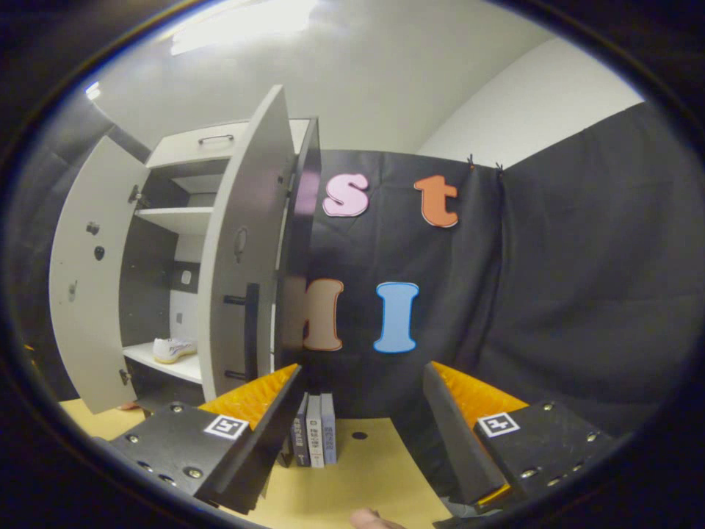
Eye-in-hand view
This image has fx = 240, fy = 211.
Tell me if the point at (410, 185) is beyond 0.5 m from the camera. Yes
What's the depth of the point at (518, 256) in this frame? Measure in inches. Somewhere near 31.0 in.
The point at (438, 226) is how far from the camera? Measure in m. Maybe 0.906 m.
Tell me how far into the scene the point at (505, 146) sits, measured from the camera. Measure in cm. Approximately 92.2 cm.
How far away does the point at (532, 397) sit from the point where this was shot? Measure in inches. It's 19.9 in away.
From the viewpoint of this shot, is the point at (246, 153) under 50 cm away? Yes
